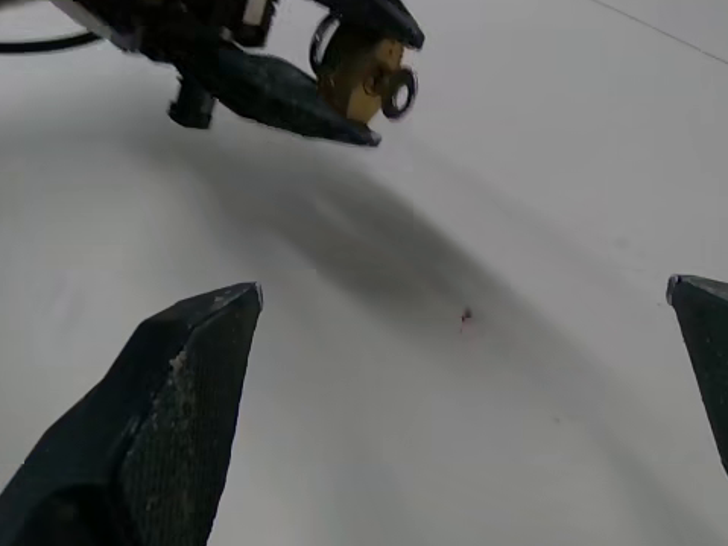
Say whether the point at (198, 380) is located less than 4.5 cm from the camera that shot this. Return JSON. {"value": false}
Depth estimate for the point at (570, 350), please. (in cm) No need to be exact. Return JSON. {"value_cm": 19}
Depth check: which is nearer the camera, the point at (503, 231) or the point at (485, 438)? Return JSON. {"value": "point at (485, 438)"}
